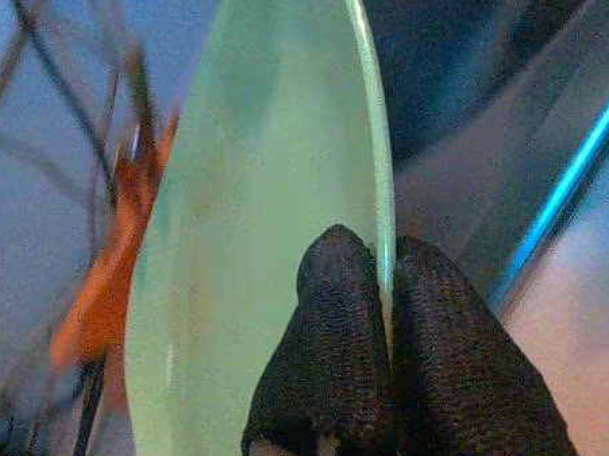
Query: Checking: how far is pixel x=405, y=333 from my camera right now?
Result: 0.073 m.
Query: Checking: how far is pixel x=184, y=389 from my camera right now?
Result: 0.227 m.
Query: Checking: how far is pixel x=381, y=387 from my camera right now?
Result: 0.063 m.
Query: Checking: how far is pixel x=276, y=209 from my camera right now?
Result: 0.173 m.
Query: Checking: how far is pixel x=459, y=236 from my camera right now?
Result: 0.155 m.
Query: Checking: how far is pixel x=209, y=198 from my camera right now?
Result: 0.223 m.
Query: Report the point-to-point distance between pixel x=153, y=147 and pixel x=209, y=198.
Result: 0.114 m.
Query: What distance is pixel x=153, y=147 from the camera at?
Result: 0.320 m.
